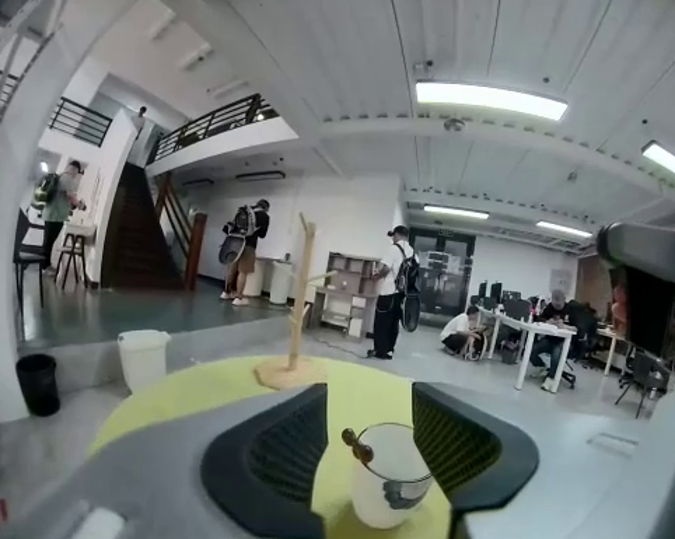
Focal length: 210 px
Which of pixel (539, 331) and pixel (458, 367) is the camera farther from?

pixel (458, 367)

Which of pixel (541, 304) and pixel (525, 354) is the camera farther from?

pixel (541, 304)

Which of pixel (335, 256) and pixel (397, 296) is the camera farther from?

pixel (335, 256)

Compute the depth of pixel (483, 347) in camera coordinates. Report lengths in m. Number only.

2.69

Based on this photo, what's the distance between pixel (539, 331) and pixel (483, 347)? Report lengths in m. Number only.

1.22

